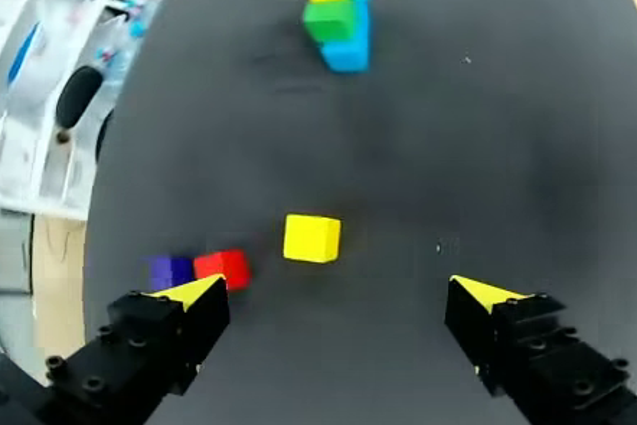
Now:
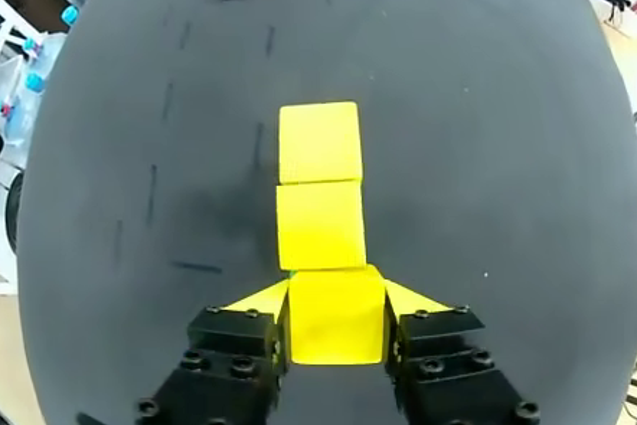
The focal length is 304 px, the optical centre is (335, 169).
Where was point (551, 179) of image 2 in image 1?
[530, 10]
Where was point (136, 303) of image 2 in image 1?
[207, 94]
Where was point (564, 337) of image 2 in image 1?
[566, 145]
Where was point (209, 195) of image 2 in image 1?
[276, 19]
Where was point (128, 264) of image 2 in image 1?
[210, 70]
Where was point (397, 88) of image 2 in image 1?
out of view
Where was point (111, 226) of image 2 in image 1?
[203, 51]
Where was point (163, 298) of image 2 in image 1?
[228, 85]
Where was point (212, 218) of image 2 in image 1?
[275, 31]
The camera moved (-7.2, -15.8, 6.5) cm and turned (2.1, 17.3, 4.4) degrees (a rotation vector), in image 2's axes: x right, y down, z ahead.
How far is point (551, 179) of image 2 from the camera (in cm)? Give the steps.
Same point in image 1: (530, 10)
Lens distortion: too large to triangulate
Depth by eye: about 19.7 cm
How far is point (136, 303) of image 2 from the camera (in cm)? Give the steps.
Same point in image 1: (207, 94)
Lens distortion: too large to triangulate
Depth by eye: about 17.9 cm
